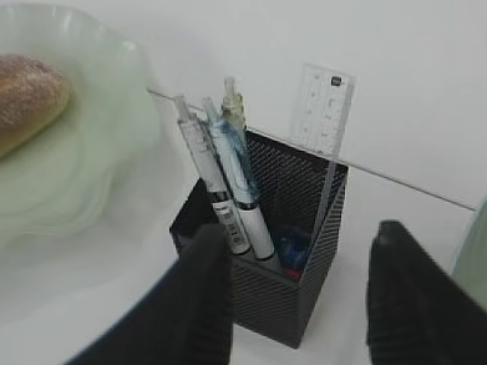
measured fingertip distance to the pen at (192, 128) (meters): 0.193
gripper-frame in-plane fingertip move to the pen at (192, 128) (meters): left: 0.050, then down: 0.061
